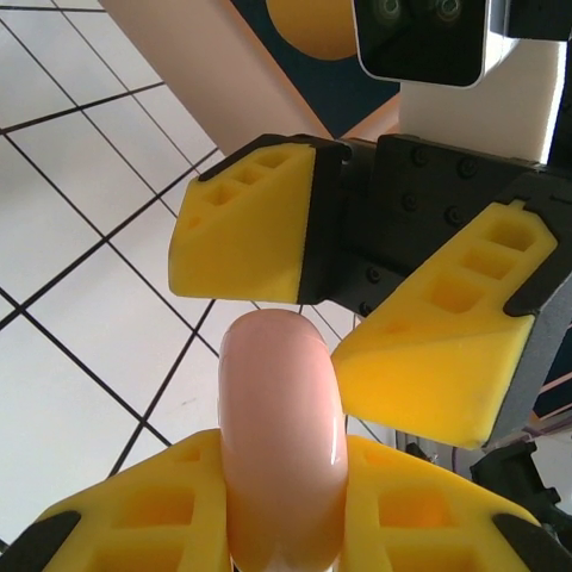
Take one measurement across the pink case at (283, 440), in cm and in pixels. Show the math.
Actual size ≈ 1.9 cm
Opposite edges: (222, 446), (345, 436)
Apparent size = √((345 − 222)² + (446 − 436)²) = 123 px
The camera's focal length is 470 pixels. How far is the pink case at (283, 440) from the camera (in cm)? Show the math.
Distance from the camera = focal length × actual size / apparent size = 470 × 1.9 / 123 = 7.3 cm
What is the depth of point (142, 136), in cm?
47.0
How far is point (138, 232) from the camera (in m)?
0.390
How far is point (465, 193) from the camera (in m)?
0.145
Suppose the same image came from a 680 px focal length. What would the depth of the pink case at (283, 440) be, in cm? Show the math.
Distance from the camera = focal length × actual size / apparent size = 680 × 1.9 / 123 = 10.5 cm
